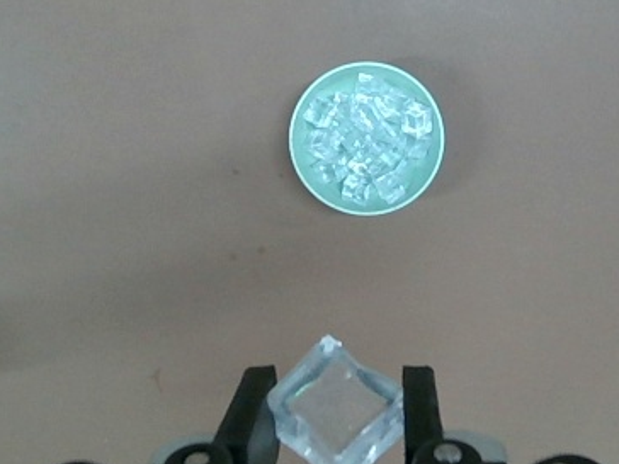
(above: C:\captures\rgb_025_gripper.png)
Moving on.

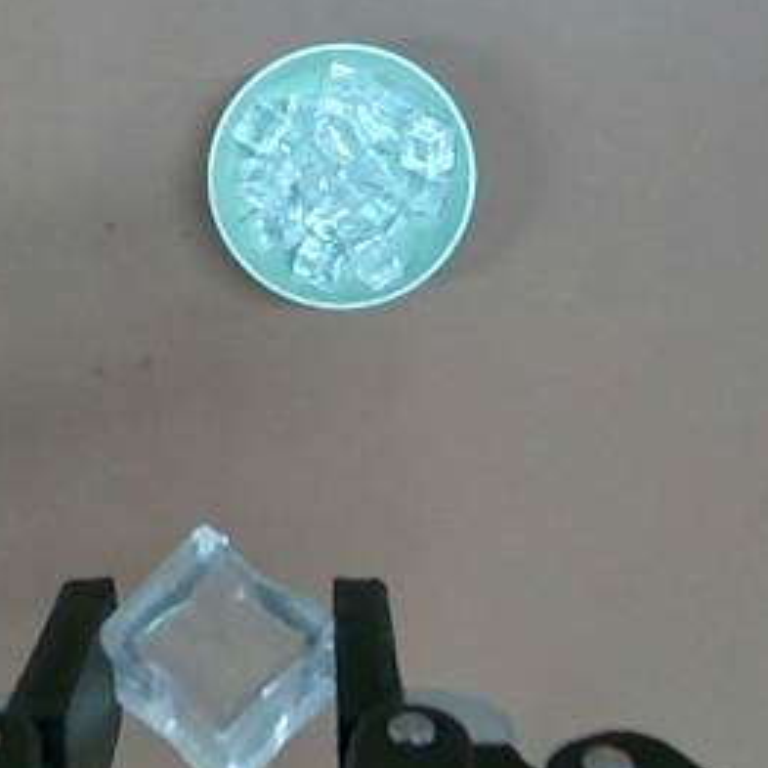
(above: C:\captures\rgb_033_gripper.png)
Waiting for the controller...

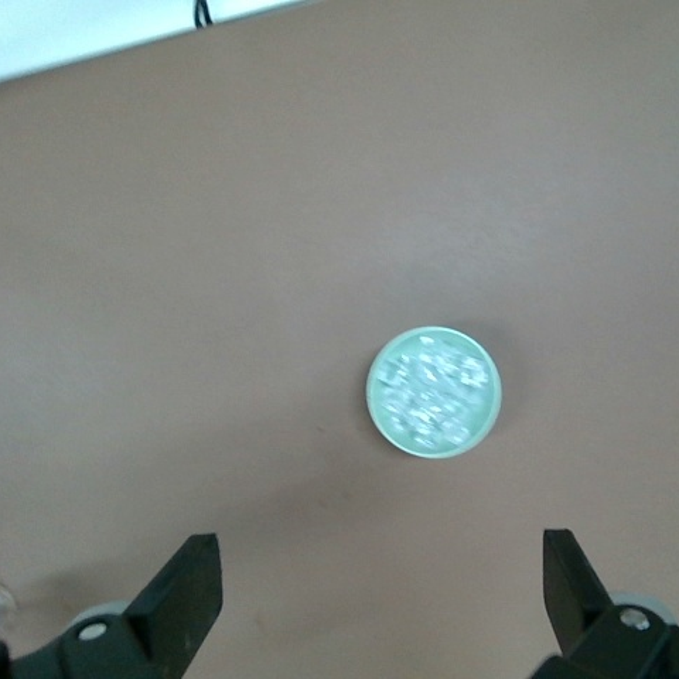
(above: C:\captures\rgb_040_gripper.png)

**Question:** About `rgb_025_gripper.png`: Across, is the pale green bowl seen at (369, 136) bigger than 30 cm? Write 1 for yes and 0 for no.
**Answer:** 0

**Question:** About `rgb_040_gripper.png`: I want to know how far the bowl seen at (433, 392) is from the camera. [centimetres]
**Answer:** 57.8 cm.

